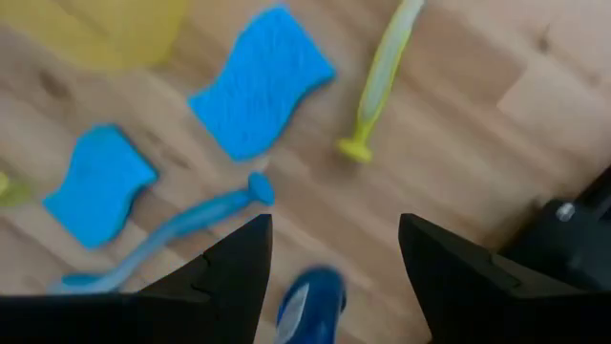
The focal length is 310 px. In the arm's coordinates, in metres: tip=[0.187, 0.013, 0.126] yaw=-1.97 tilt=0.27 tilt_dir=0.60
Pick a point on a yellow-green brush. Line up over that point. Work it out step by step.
Yellow-green brush: at (383, 77)
Where the gripper would land: (365, 162)
Gap right in the picture: about 0.010 m
Gap up in the picture: about 0.059 m
Picture right, in the arm's axes = (cos(yaw), sin(yaw)) = (cos(-1.97), sin(-1.97)) = (-0.389, -0.921)
Picture up, in the arm's axes = (-sin(yaw), cos(yaw)) = (0.921, -0.389)
Move = gap right * picture right + gap up * picture up = 0.010 * (-0.389, -0.921) + 0.059 * (0.921, -0.389) = (0.050, -0.032) m
Target = tip + move = (0.187, 0.013) + (0.050, -0.032) = (0.237, -0.019) m
Distance to move = sqrt(0.050^2 + (-0.032)^2) = 0.059 m
Lined up before the move (within 0.02 m)? 0.059 >= 0.02, so no
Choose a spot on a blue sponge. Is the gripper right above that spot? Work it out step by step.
Blue sponge: at (263, 81)
Where the gripper would land: (365, 162)
Gap right in the picture: about -0.077 m
Gap up in the picture: about 0.057 m
Picture right, in the arm's axes = (cos(yaw), sin(yaw)) = (cos(-1.97), sin(-1.97)) = (-0.389, -0.921)
Picture up, in the arm's axes = (-sin(yaw), cos(yaw)) = (0.921, -0.389)
Move = gap right * picture right + gap up * picture up = -0.077 * (-0.389, -0.921) + 0.057 * (0.921, -0.389) = (0.082, 0.049) m
Target = tip + move = (0.187, 0.013) + (0.082, 0.049) = (0.269, 0.062) m
Distance to move = sqrt(0.082^2 + 0.049^2) = 0.096 m
Lined up (within 0.02 m)? 0.096 >= 0.02, so no
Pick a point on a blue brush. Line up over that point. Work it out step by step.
Blue brush: at (172, 234)
Where the gripper would land: (365, 162)
Gap right in the picture: about -0.168 m
Gap up in the picture: about -0.074 m
Picture right, in the arm's axes = (cos(yaw), sin(yaw)) = (cos(-1.97), sin(-1.97)) = (-0.389, -0.921)
Picture up, in the arm's axes = (-sin(yaw), cos(yaw)) = (0.921, -0.389)
Move = gap right * picture right + gap up * picture up = -0.168 * (-0.389, -0.921) + (-0.074) * (0.921, -0.389) = (-0.003, 0.184) m
Target = tip + move = (0.187, 0.013) + (-0.003, 0.184) = (0.184, 0.197) m
Distance to move = sqrt((-0.003)^2 + 0.184^2) = 0.184 m
Lined up before the move (within 0.02 m)? 0.184 >= 0.02, so no
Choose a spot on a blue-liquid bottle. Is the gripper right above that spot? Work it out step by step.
Blue-liquid bottle: at (310, 305)
Where the gripper would land: (365, 162)
Gap right in the picture: about -0.034 m
Gap up in the picture: about -0.105 m
Picture right, in the arm's axes = (cos(yaw), sin(yaw)) = (cos(-1.97), sin(-1.97)) = (-0.389, -0.921)
Picture up, in the arm's axes = (-sin(yaw), cos(yaw)) = (0.921, -0.389)
Move = gap right * picture right + gap up * picture up = -0.034 * (-0.389, -0.921) + (-0.105) * (0.921, -0.389) = (-0.083, 0.072) m
Target = tip + move = (0.187, 0.013) + (-0.083, 0.072) = (0.104, 0.085) m
Distance to move = sqrt((-0.083)^2 + 0.072^2) = 0.110 m
Lined up (within 0.02 m)? 0.110 >= 0.02, so no
